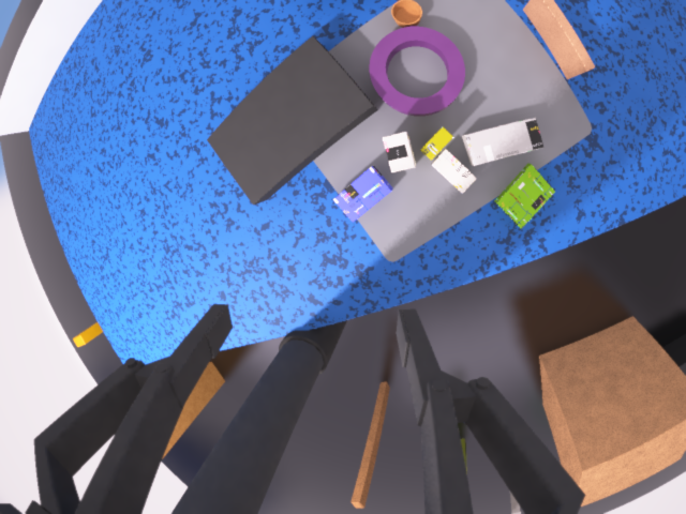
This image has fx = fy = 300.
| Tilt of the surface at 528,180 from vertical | 90 degrees |
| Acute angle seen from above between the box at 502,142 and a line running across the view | 20 degrees |
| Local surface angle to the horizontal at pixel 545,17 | 90 degrees |
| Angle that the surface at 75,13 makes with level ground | 90 degrees |
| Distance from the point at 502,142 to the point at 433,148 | 0.092 m |
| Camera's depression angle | 66 degrees |
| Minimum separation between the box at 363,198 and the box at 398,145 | 0.020 m |
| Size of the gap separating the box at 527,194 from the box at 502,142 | 0.017 m |
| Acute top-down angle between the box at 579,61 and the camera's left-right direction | 58 degrees |
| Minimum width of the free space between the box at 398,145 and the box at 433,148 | 0.009 m |
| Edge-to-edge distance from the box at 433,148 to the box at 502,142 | 0.017 m |
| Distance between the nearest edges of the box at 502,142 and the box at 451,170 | 0.009 m |
